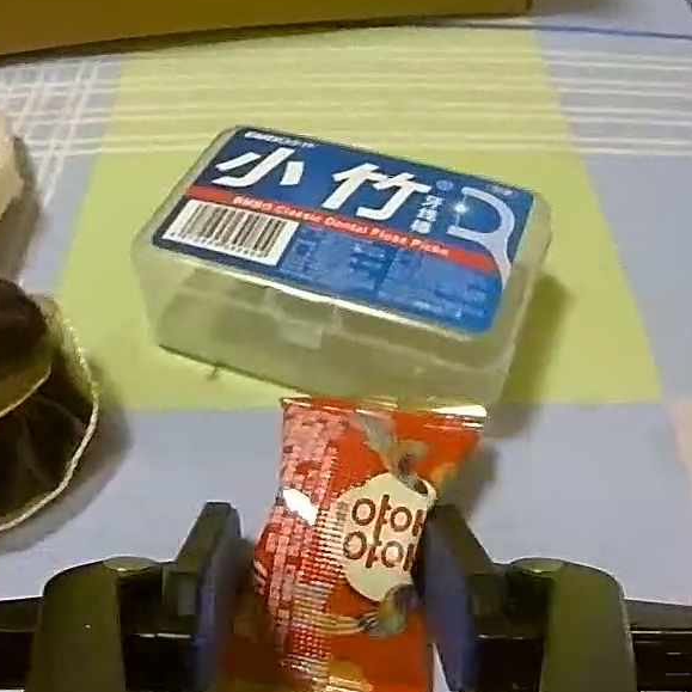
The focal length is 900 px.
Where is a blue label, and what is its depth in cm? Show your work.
Location: (367, 227)
Opposite edges: (193, 180), (511, 265)
Span in the image = √((511 − 193)² + (265 − 180)²) = 329 px
Real span ≈ 7.5 cm
Distance from the camera = focal length × real span / span in the image = 900 × 7.5 / 329 = 20.5 cm
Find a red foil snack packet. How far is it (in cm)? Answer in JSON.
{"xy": [328, 637], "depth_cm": 13.2}
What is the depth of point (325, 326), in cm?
18.6
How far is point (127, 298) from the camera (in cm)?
22.3
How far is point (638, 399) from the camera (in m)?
0.200
